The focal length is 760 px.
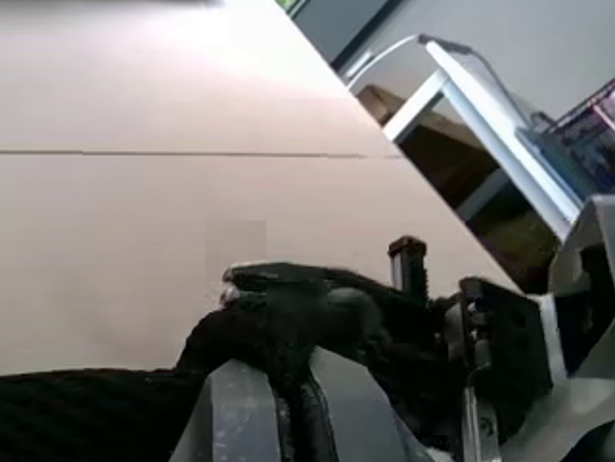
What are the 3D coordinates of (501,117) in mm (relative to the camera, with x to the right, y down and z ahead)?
(345, -199, 1456)

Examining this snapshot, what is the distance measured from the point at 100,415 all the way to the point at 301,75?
0.636 m

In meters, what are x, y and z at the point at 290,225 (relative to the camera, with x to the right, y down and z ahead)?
(-0.012, -0.002, 0.490)

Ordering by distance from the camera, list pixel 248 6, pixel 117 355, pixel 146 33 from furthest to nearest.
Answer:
pixel 248 6 > pixel 146 33 > pixel 117 355

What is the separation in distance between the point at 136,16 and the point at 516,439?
16.23 inches

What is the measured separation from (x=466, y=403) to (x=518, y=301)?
38 mm

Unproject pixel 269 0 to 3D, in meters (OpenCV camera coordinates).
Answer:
(-0.041, -0.232, 0.801)

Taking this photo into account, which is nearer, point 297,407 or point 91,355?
point 297,407

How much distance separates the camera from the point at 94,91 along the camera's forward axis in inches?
16.72

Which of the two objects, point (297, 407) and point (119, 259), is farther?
point (119, 259)

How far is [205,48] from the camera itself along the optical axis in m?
0.595

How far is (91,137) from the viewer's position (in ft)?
1.283

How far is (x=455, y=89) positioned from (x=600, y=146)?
333 mm

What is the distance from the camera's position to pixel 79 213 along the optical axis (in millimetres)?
339

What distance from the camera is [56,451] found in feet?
0.338

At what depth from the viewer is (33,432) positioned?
0.343 ft

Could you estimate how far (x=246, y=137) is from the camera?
535 mm

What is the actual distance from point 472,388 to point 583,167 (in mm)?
1453

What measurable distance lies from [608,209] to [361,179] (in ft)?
1.363

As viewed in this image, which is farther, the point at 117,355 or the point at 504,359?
the point at 117,355

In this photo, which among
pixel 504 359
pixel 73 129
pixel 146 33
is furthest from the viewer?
pixel 146 33

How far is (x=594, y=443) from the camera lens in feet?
0.854

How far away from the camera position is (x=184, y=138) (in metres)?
0.466
